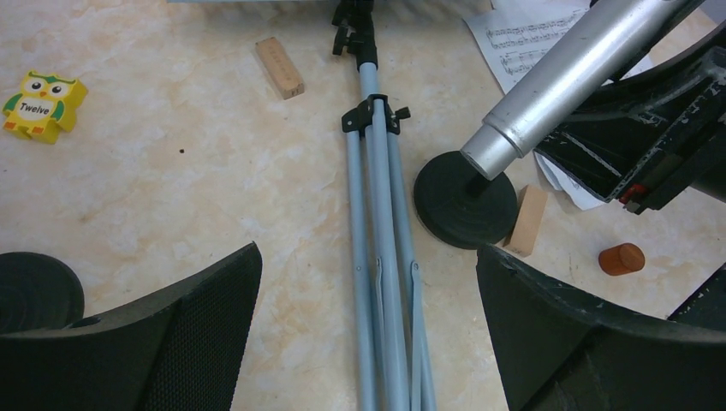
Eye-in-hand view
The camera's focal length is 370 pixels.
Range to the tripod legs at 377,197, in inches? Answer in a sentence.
From the lens, the tripod legs at 377,197 is about 13.1 inches away.

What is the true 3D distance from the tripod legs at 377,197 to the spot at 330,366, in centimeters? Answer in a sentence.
distance from the tripod legs at 377,197 to the spot at 330,366 is roughly 15.4 centimeters

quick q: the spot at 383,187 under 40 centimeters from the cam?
yep

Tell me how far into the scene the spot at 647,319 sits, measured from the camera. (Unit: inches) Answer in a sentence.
From the viewpoint of this photo, the spot at 647,319 is 3.1 inches away.

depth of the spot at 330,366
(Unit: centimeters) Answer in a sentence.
Seen from the camera, the spot at 330,366 lies at a depth of 32.3 centimeters.

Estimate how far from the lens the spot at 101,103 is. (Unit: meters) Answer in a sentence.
From the lens, the spot at 101,103 is about 0.382 meters away.

